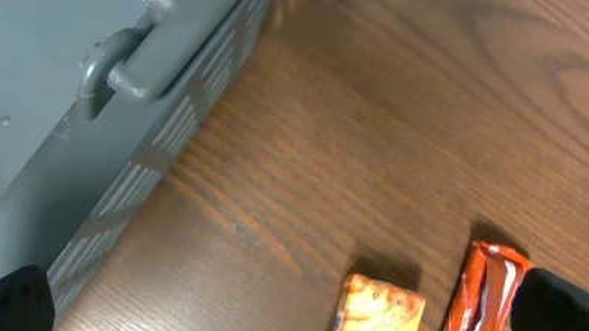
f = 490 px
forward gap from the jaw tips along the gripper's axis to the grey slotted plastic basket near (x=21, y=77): 275 mm
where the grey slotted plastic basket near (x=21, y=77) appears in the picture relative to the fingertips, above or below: above
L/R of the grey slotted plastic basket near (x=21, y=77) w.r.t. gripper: left
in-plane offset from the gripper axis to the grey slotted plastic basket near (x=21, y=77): left: 196 mm and down: 59 mm
